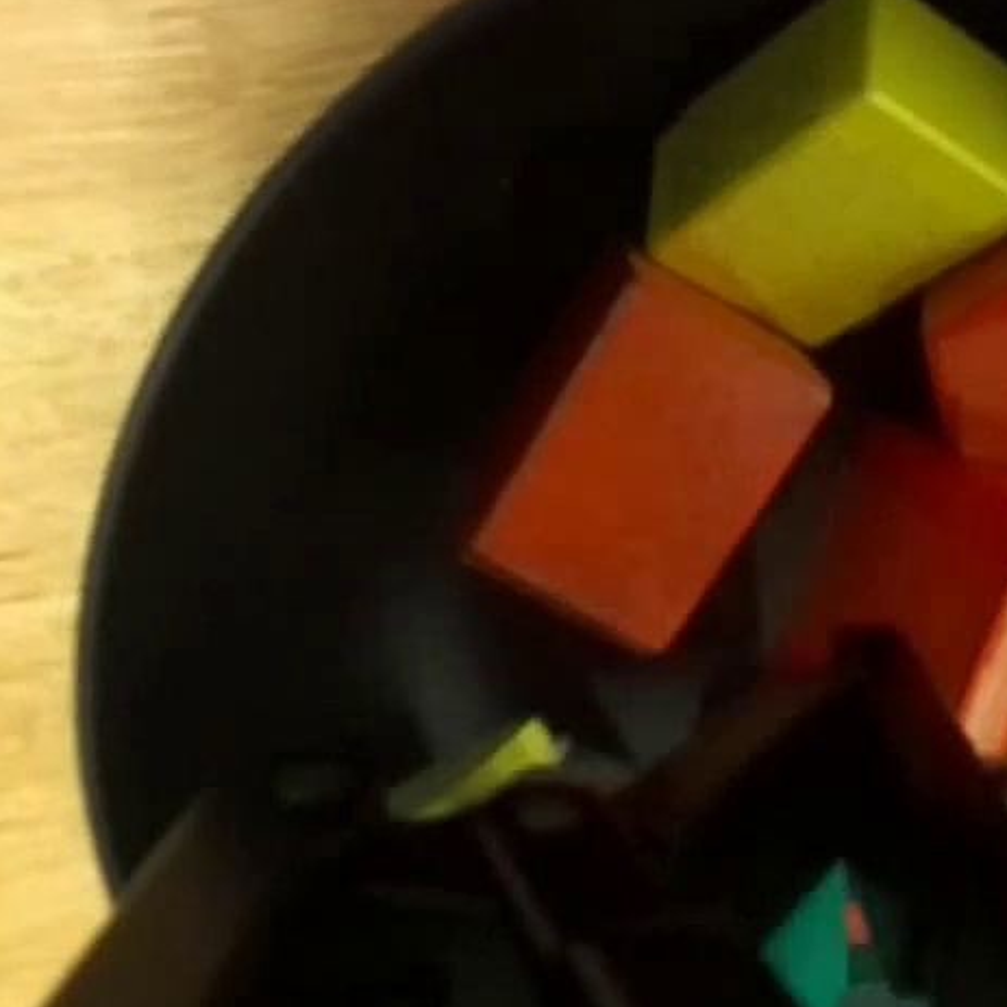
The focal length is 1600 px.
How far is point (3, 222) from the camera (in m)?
0.204
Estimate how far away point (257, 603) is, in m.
0.189
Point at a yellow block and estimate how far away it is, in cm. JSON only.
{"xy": [853, 157], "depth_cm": 16.8}
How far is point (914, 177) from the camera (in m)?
0.170
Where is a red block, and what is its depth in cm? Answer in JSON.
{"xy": [679, 403], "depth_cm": 18.7}
